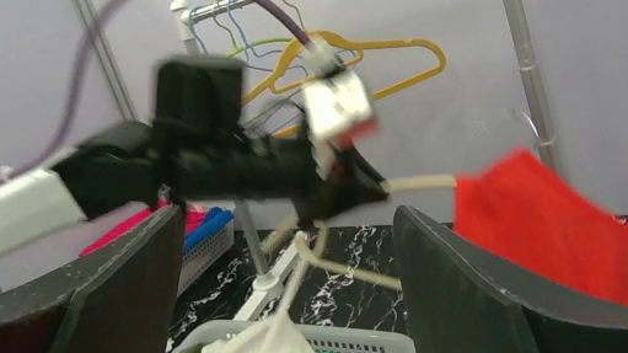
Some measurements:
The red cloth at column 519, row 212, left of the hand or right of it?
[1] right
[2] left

[1] right

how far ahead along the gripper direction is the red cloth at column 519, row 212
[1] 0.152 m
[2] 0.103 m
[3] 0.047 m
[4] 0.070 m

[1] 0.152 m

